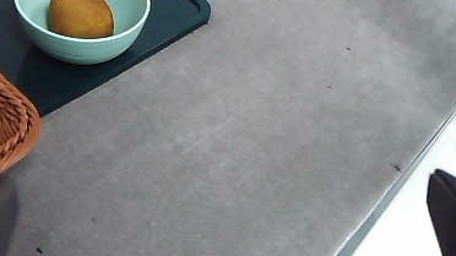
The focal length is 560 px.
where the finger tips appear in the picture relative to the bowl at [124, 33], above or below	Below
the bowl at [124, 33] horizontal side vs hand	Left
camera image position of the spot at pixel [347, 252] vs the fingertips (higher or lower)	Lower
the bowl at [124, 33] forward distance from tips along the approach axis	36.6 centimeters
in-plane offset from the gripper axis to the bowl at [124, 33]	Left by 9.1 centimeters, then down by 8.5 centimeters
